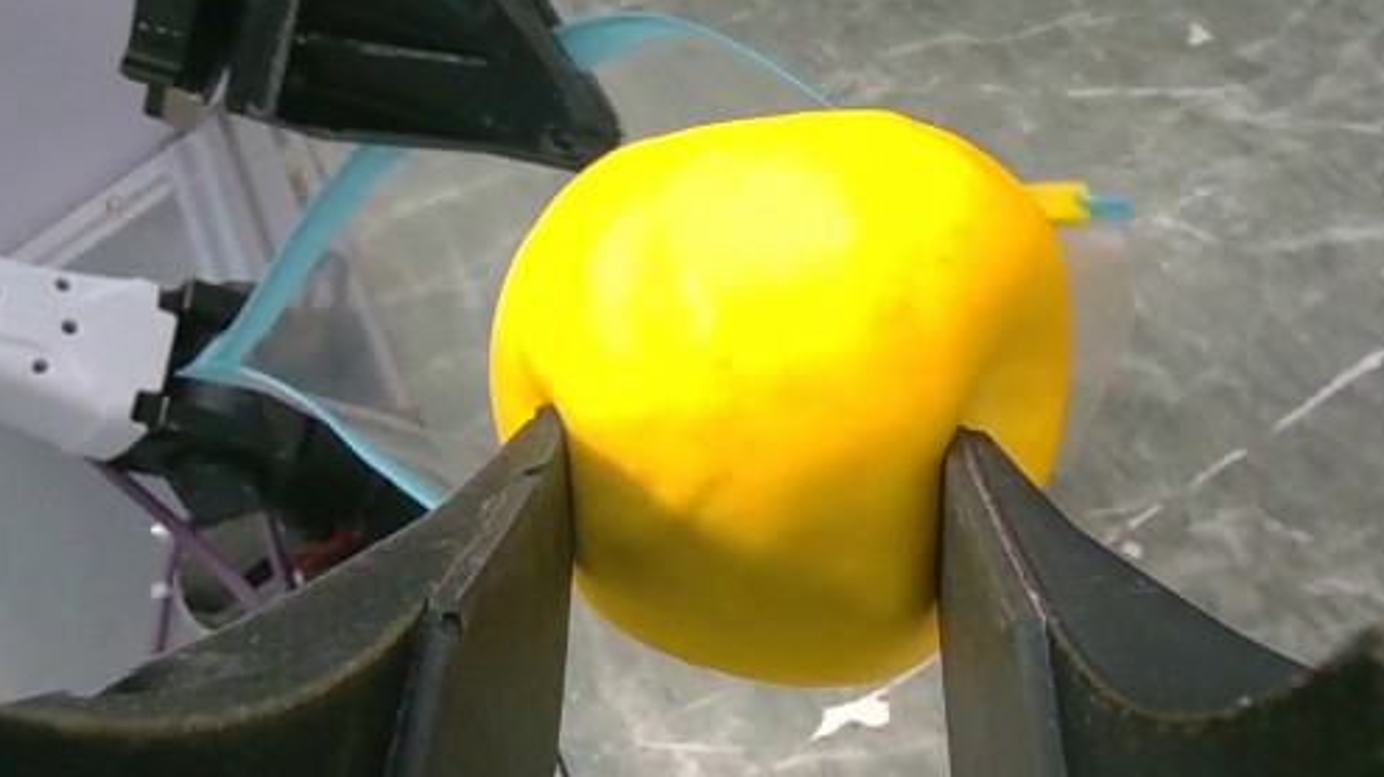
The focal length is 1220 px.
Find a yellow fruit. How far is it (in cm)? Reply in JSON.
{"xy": [787, 300], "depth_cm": 13.2}
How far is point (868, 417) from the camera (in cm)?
13.1
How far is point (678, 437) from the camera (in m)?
0.132
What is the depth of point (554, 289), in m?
0.142
